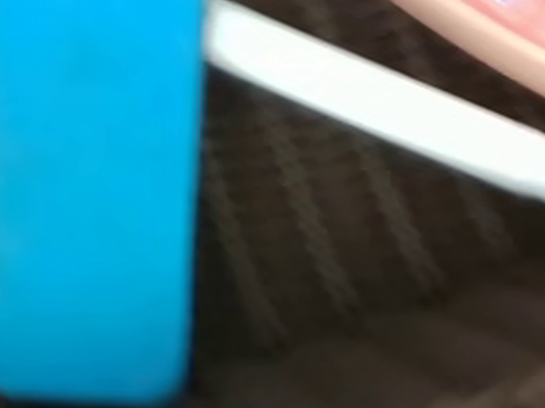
d_depth(the surface at x=48, y=30, the surface at x=512, y=407) (inches) = 2.1
the blue eraser near x=94, y=163 z distance from camera (inches) = 10.9
the white marker near x=415, y=117 z-depth (inches) = 11.9
